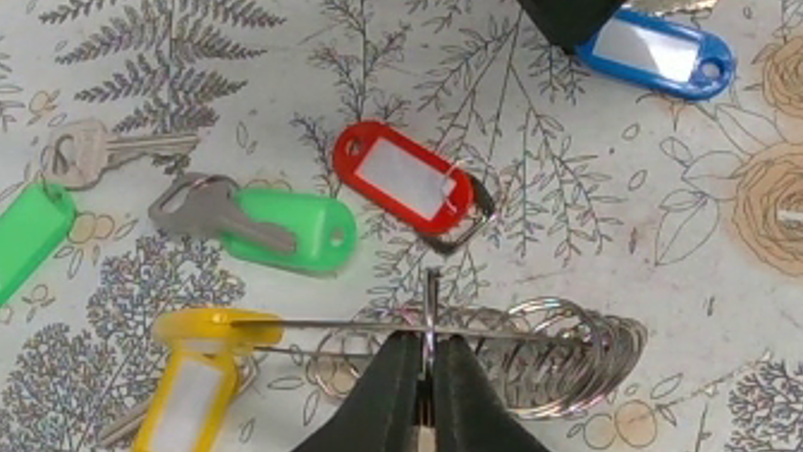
1. What's the along-axis gap between the gripper tips and the yellow tag at (187, 412)?
~5.2 centimetres
2. How far do I shift left or right to line up with the blue tag at (656, 53)?
right 6.8 centimetres
3. Tell me which way, left or right, the TCP should go for the bright green tag at (34, 223).
left
4. Fingertips to the red tag at (417, 185), what's the distance?
~13.5 centimetres
5. From the fingertips, how far forward (along the gripper axis) is the bright green tag at (34, 223)?
~11.2 centimetres
6. How much left-right adjustment before the fingers are lined up with the yellow tag at (187, 412)?
left 7.1 centimetres
